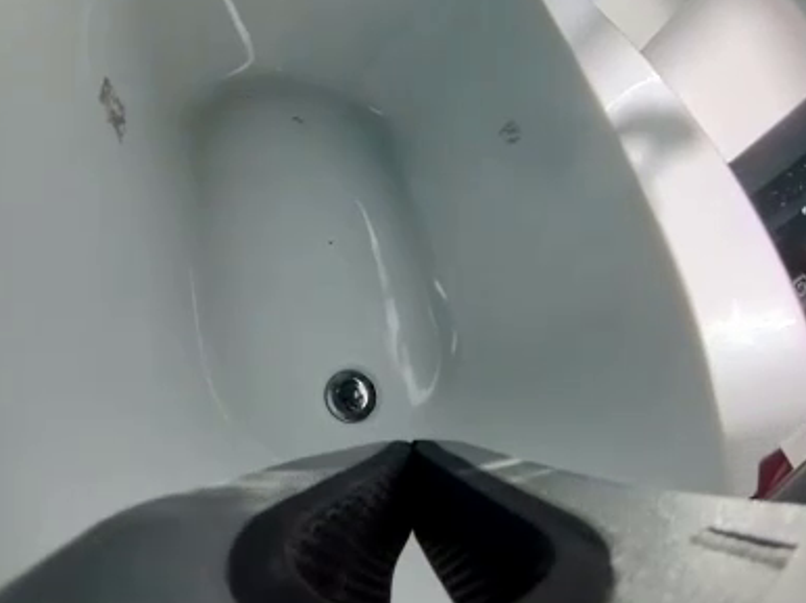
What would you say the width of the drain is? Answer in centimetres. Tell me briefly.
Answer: The drain is roughly 6.8 cm across.
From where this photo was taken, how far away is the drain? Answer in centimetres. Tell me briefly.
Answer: The depth at the drain is 39.8 cm.
